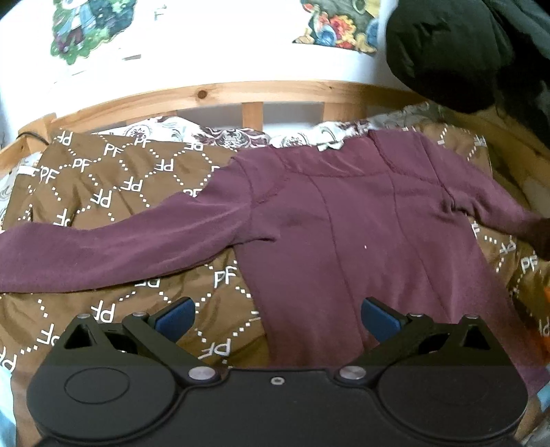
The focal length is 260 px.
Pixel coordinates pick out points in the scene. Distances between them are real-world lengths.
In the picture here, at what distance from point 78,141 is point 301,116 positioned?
1.585 feet

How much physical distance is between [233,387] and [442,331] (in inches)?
3.01

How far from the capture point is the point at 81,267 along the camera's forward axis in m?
0.237

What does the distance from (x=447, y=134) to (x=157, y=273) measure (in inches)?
22.06

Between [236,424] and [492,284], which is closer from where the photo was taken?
[236,424]

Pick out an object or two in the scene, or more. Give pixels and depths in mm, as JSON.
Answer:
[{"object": "wooden bed rail", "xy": [219, 96], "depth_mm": 481}, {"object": "brown patterned blanket", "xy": [113, 193], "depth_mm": 322}]

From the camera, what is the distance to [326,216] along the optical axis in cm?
37.0

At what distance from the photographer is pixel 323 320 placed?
25.6 centimetres

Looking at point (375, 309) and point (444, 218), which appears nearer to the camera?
point (375, 309)

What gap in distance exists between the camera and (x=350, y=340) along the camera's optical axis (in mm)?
238

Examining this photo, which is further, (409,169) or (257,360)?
(409,169)

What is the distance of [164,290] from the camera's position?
0.292 meters

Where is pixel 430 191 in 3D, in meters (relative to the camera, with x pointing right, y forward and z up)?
(0.260, 0.382, 0.078)

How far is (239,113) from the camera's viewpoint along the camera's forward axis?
52.3 centimetres

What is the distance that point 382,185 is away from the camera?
0.397m

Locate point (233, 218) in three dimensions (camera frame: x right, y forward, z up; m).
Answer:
(-0.060, 0.344, 0.025)

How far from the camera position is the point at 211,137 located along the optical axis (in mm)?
502

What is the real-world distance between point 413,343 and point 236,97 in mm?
553
